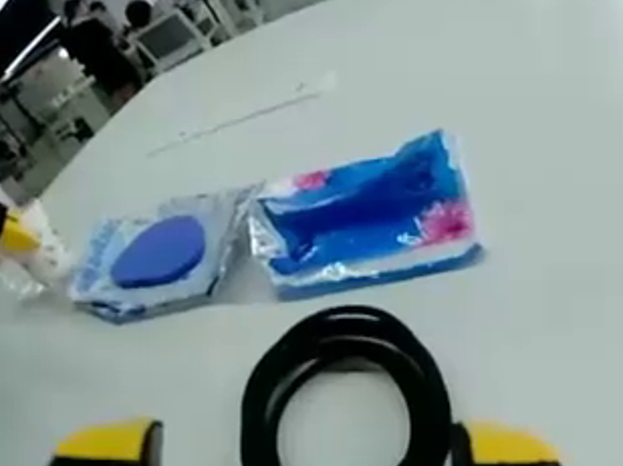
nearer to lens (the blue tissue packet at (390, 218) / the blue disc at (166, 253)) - The blue tissue packet
